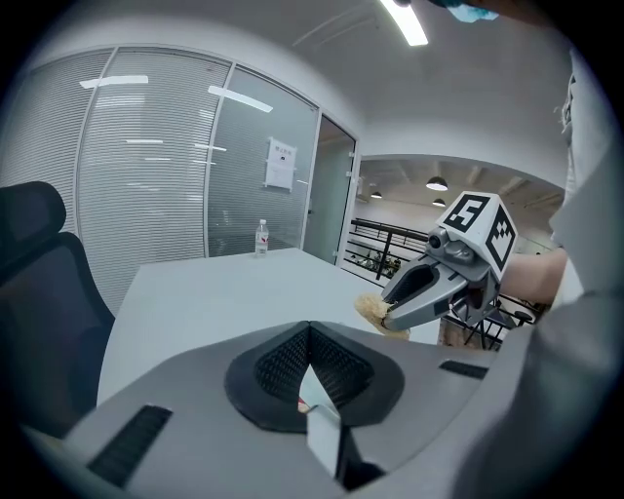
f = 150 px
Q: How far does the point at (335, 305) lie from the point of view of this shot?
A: Roughly 472 millimetres.
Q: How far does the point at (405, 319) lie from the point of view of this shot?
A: Roughly 131 millimetres.
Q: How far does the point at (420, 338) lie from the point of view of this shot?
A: Roughly 331 millimetres.
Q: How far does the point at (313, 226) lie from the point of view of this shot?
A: Roughly 2308 millimetres.
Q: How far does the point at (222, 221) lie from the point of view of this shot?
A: Roughly 1064 millimetres.
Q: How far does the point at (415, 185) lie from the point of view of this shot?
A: Roughly 2246 millimetres.
